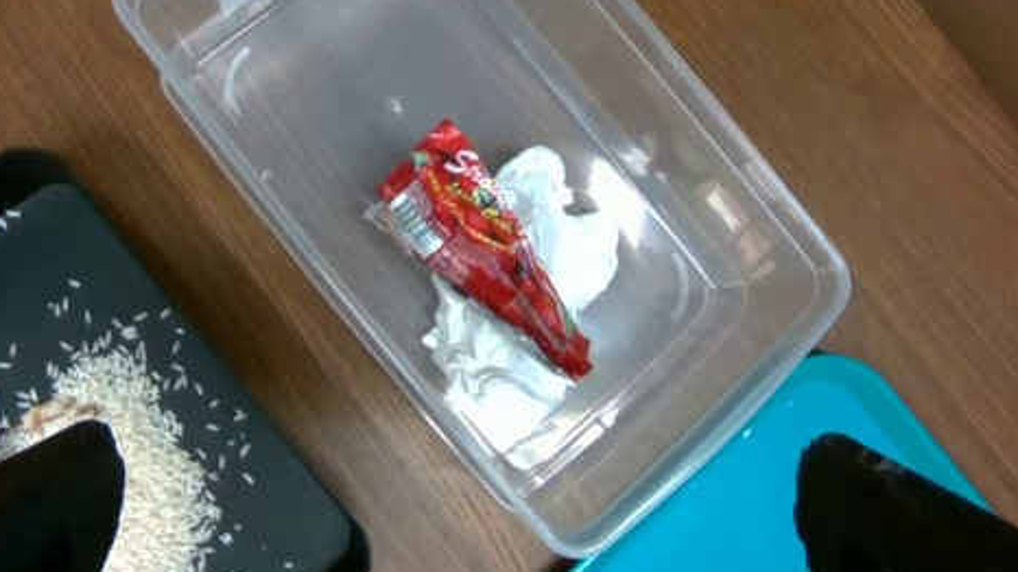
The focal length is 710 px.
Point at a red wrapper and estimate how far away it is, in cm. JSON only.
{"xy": [494, 243], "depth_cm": 33.5}
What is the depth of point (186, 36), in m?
0.364
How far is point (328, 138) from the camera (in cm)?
40.0
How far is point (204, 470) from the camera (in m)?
0.362
